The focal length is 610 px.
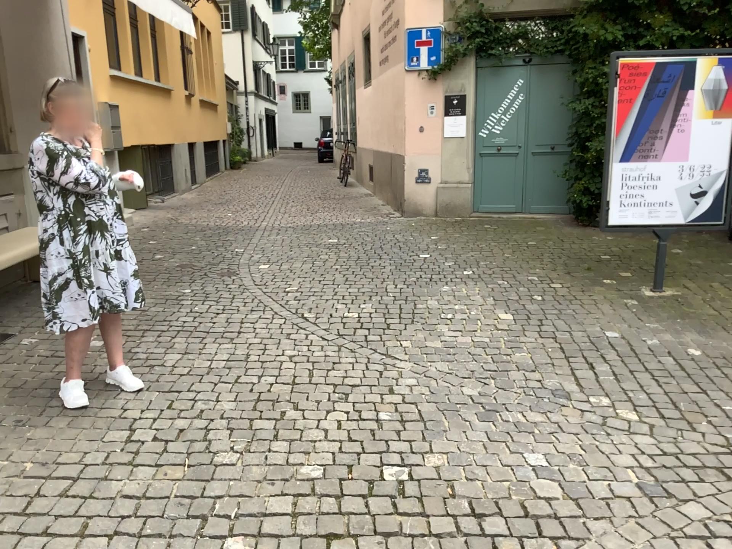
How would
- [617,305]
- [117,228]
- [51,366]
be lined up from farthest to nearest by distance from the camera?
[617,305], [51,366], [117,228]

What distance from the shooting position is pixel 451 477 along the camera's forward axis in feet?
8.35

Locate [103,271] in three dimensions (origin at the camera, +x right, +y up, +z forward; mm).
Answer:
(-1260, 15, 2975)

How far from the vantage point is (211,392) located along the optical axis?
130 inches

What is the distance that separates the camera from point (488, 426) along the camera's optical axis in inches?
118

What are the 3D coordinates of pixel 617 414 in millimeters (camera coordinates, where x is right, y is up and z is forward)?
(1336, -724, 3143)

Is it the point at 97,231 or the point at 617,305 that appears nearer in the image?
the point at 97,231

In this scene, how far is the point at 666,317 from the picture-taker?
4.66 m

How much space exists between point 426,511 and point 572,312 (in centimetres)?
285

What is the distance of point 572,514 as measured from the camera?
91.6 inches

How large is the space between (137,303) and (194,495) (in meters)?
1.20

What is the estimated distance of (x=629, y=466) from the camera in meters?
2.68

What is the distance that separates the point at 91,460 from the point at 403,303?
2893mm

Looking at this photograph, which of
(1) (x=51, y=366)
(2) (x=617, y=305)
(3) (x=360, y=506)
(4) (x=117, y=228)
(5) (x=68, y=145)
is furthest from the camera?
(2) (x=617, y=305)

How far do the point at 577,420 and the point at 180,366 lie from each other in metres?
2.26

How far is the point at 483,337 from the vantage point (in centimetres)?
422

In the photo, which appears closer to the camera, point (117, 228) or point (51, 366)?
point (117, 228)

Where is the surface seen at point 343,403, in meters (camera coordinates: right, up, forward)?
(-0.09, -0.68, 3.21)

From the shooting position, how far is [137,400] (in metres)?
3.17

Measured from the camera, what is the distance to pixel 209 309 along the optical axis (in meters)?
4.76

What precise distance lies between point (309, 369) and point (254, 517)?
1460 millimetres

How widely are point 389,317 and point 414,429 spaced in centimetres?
175
